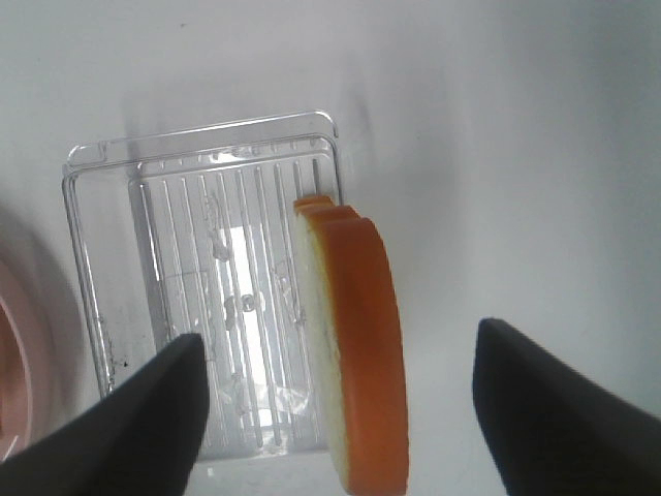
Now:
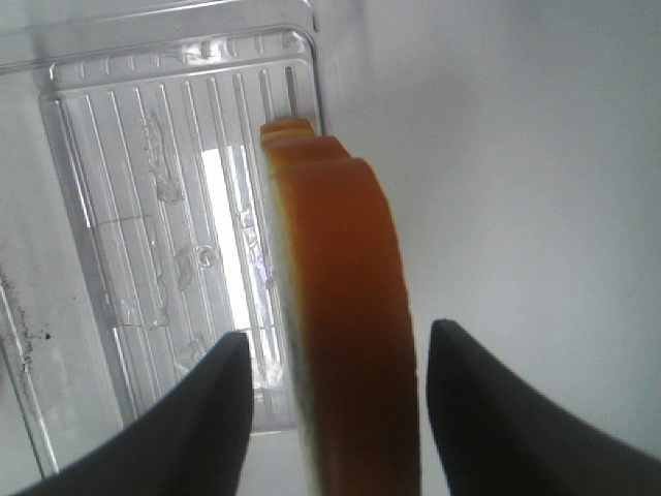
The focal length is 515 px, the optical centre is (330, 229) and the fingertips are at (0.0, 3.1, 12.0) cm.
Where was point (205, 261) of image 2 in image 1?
[246, 307]
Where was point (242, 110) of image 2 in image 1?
[279, 190]
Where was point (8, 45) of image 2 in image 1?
[111, 150]
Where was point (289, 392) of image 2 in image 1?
[313, 416]
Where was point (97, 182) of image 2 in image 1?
[167, 245]
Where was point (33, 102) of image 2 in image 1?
[124, 186]
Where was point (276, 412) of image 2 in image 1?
[302, 436]
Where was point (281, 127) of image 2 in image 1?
[309, 202]
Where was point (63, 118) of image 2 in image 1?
[145, 197]
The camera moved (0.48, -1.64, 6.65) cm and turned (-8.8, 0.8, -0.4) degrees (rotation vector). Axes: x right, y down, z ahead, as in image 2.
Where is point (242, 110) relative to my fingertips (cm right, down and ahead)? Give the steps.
Match in image 1: (279, 190)
Lens distortion: small
Without the rotation = (279, 190) rotated by (8.8, -0.8, 0.4) degrees = (271, 108)
Parallax in x = 271 - 242 = 29 px
Pixels from centre = 271 - 330 = -59 px
Depth = (focal length · move right - pixels from centre · move ahead) / parallax = (515 · 0.48 - (-59) · 6.65) / 29 = (247.2 - (-392.35)) / 29 = 639.55 / 29 = 22.1 cm
Right of the camera = (x - centre x) · depth / focal length = (242 - 330) · 22.1 / 515 = -3.8 cm
Down from the camera = (y - centre y) · depth / focal length = (110 - 229) · 22.1 / 515 = -5.1 cm
Offset = (right, down, depth) - fingertips = (-3.8, -5.1, 22.1) - (0.0, 3.1, 12.0) = (-3.8, -8.2, 10.1) cm
If I closed now, would that point be between the fingertips? no
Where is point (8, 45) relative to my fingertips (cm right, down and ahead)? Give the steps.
Match in image 1: (111, 150)
Lens distortion: small
Without the rotation = (111, 150) rotated by (8.8, -0.8, 0.4) degrees = (95, 64)
Parallax in x = 95 - 8 = 87 px
Pixels from centre = 95 - 330 = -235 px
Depth = (focal length · move right - pixels from centre · move ahead) / parallax = (515 · 0.48 - (-235) · 6.65) / 87 = (247.2 - (-1562.75)) / 87 = 1809.95 / 87 = 20.8 cm
Right of the camera ≈ -12.8 cm
Down from the camera ≈ -7.3 cm
Offset = (right, down, depth) - fingertips = (-12.8, -7.3, 20.8) - (0.0, 3.1, 12.0) = (-12.8, -10.4, 8.8) cm
If I closed now, would that point be between the fingertips? no
